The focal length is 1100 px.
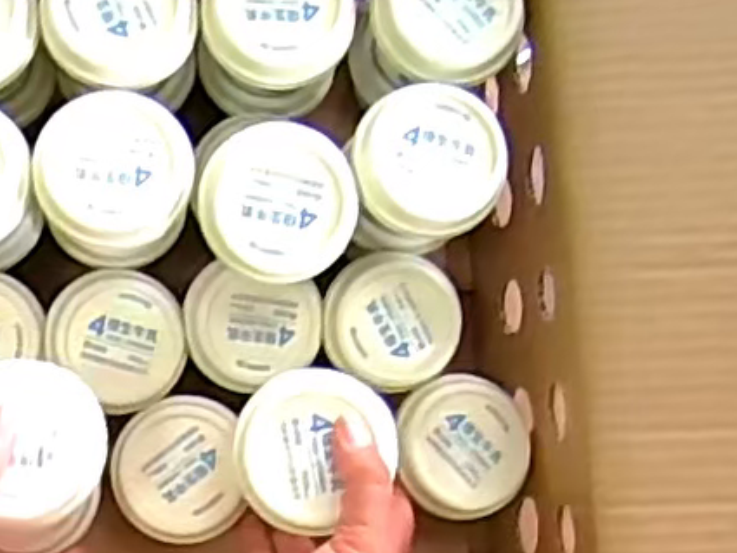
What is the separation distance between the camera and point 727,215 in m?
0.499

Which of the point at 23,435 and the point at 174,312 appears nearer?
the point at 23,435

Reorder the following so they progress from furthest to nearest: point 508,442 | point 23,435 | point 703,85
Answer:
point 508,442 → point 703,85 → point 23,435

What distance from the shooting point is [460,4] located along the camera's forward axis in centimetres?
52.0

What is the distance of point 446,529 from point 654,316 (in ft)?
0.643

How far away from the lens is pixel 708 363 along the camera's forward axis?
1.609ft

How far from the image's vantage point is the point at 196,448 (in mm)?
534

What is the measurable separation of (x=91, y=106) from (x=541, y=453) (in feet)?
0.907

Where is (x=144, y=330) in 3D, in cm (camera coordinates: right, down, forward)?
(-11.1, 2.7, 53.6)

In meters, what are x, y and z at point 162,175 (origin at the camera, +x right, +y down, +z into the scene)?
(-0.092, -0.045, 0.485)

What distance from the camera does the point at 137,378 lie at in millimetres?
535

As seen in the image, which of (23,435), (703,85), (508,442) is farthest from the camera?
(508,442)

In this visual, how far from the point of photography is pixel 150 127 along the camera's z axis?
487 millimetres

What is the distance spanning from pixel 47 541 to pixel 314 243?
194 millimetres

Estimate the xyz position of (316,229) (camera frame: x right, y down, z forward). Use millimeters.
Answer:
(-24, -21, 495)

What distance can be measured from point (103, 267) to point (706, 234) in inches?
11.24

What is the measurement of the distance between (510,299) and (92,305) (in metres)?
0.222

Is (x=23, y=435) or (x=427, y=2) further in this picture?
(x=427, y=2)

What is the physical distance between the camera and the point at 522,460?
563mm

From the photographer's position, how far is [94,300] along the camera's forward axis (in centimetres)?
53.4

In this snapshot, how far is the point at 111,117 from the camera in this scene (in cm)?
48.4

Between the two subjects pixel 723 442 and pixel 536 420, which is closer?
pixel 723 442

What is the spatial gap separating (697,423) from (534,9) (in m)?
0.202
